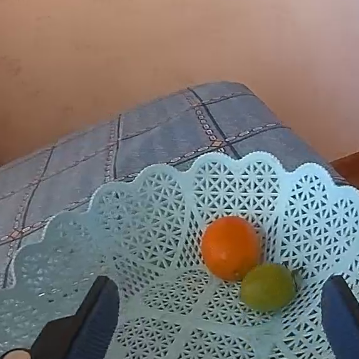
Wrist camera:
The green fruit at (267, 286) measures 3.1 centimetres across.
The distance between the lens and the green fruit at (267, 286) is 19.9 centimetres.
